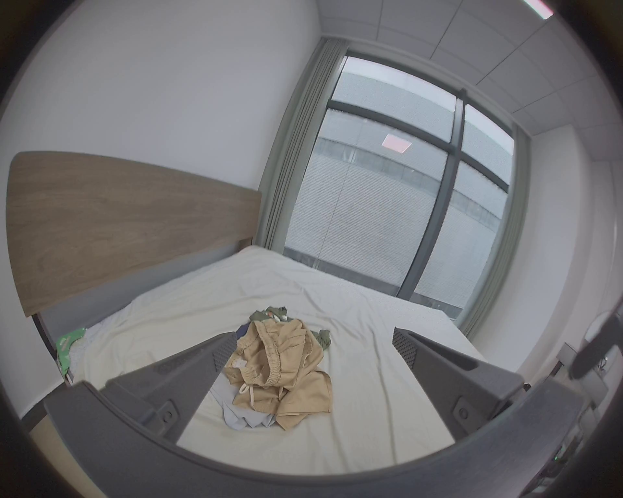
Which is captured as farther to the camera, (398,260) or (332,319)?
(398,260)

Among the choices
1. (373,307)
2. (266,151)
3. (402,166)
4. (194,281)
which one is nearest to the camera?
(194,281)

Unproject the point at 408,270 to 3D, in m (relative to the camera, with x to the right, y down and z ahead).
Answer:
(1.054, 0.225, 1.670)

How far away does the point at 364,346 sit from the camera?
674mm

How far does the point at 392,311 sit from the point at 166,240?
1409 millimetres

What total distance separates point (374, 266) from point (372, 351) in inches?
45.84

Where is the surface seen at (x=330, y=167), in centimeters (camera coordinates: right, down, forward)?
(19.5, -83.3, 159.2)

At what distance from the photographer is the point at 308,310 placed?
0.823 meters

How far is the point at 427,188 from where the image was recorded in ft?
4.876

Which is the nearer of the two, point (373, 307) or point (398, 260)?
point (373, 307)

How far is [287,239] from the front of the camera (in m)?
1.786

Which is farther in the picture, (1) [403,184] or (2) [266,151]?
(1) [403,184]

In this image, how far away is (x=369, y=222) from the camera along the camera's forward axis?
1.636 metres

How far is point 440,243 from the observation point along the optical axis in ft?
4.832

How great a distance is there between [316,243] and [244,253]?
30.33 inches

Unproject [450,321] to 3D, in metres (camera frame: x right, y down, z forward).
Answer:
(1.273, 0.661, 1.185)

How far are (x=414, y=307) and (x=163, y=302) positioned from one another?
1.696 meters

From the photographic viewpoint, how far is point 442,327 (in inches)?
40.98

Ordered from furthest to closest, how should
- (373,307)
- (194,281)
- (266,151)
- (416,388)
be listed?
1. (266,151)
2. (373,307)
3. (194,281)
4. (416,388)

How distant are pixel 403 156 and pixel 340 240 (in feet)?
3.649

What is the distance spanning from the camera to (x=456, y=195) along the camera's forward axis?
1368 mm

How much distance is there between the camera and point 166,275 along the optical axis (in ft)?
2.160

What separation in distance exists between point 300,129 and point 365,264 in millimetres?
1456
